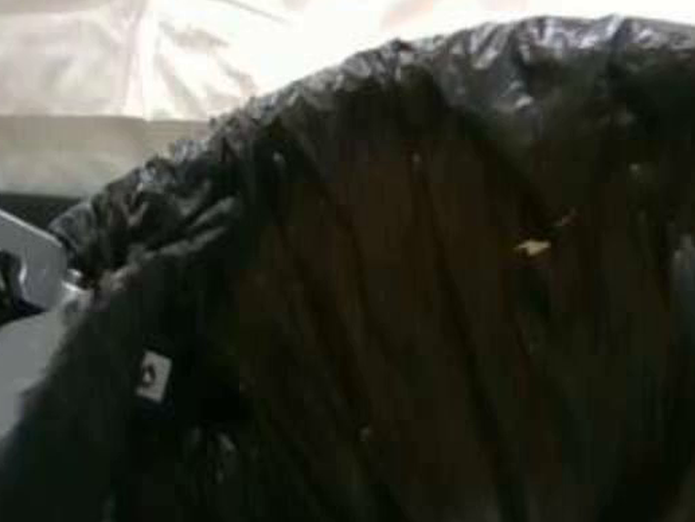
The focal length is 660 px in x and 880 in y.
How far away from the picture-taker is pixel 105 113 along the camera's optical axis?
1.288 feet

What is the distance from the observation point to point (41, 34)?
0.38 metres

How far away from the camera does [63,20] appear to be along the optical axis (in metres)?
0.38

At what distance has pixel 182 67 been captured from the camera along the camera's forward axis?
1.223ft

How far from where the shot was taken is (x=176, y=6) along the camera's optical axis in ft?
1.20

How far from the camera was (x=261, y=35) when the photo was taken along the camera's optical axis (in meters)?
0.37

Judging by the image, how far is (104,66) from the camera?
1.255 feet

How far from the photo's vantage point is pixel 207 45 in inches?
14.53

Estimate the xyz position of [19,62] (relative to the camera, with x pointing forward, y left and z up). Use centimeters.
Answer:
(38.2, 18.7, 8.5)

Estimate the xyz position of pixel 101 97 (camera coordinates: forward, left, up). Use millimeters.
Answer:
(389, 143, 71)

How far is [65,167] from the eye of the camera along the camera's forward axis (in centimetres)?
41.6
